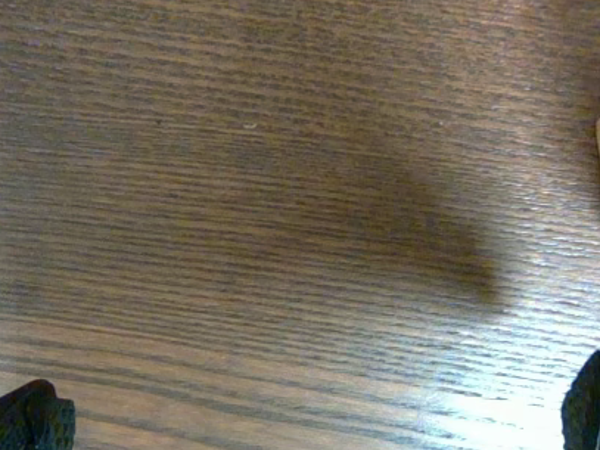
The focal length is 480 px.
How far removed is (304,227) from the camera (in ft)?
0.374

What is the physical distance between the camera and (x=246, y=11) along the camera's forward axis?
0.105 meters

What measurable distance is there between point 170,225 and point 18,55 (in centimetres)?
5.1

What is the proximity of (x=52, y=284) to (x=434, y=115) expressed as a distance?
0.101 m

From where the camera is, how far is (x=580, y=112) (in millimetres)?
106

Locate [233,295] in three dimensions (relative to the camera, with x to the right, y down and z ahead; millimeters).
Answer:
(-16, 18, 118)

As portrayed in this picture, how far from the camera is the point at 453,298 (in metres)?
0.116

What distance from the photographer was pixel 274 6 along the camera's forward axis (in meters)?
0.104

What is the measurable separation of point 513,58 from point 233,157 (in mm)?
65

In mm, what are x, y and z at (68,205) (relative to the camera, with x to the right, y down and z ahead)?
(-56, -5, 115)

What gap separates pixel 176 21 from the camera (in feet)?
0.346

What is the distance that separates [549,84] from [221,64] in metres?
0.072

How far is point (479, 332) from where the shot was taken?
0.117m

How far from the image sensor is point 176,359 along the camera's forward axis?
0.122 meters

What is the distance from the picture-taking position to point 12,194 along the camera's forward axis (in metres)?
0.115

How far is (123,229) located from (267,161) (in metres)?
0.039

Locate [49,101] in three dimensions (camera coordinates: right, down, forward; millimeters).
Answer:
(-58, -29, 110)

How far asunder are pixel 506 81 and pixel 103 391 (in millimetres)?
125
